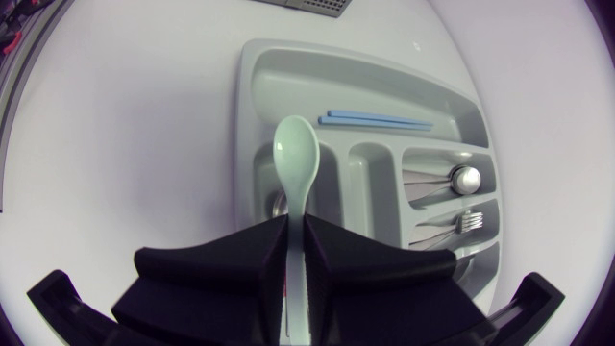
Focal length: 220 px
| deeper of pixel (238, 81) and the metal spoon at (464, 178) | the metal spoon at (464, 178) |
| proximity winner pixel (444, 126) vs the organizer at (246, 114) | the organizer at (246, 114) |
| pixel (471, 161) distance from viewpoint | 24.8 centimeters |
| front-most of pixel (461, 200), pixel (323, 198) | pixel (323, 198) |
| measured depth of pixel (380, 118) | 22.4 centimeters |
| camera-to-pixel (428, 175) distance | 23.3 centimeters |
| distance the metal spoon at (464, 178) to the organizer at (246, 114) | 29.6 centimeters |
